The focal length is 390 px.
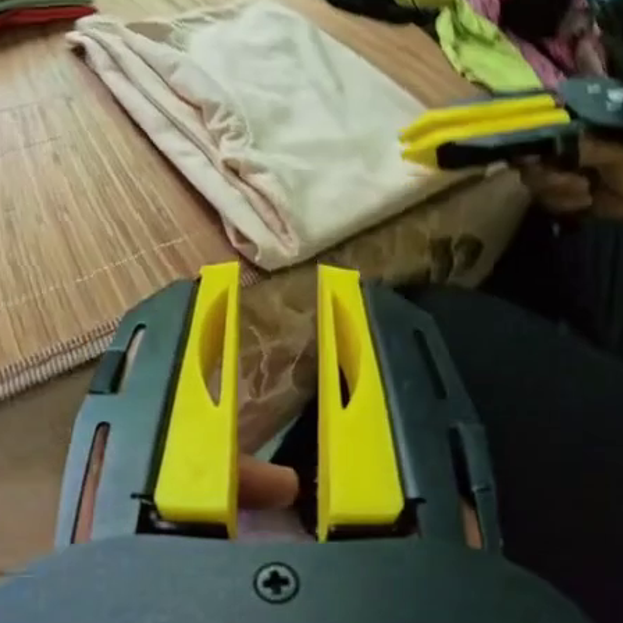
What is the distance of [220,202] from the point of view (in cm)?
22.1

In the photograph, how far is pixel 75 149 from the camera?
23.4 cm

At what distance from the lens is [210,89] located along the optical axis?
0.266m

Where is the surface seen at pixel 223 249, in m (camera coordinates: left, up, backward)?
(0.051, 0.036, -0.224)

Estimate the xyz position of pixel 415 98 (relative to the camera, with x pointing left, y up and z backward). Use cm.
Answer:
(-13.6, 26.5, -44.3)

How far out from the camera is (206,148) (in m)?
0.242

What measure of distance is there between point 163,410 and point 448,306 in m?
0.240

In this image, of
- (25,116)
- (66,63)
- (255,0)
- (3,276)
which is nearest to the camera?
(3,276)

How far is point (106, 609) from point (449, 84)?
0.673 meters

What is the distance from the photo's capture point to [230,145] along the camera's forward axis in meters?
0.240

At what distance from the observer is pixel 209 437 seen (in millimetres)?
74

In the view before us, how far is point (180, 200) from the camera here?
0.235 meters

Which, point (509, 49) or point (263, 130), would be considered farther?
point (509, 49)

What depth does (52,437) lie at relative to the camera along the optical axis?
0.523 ft

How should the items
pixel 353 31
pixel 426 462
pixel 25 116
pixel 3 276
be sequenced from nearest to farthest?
1. pixel 426 462
2. pixel 3 276
3. pixel 25 116
4. pixel 353 31

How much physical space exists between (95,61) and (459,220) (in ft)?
1.229

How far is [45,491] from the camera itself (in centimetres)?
16.0

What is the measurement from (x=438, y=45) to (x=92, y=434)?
873 mm

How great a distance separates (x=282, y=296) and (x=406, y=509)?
0.582 feet

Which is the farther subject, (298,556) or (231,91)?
(231,91)

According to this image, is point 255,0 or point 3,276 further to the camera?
point 255,0

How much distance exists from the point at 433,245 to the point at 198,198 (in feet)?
0.670

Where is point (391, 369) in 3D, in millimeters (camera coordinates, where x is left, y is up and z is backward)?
(-19, -13, -91)
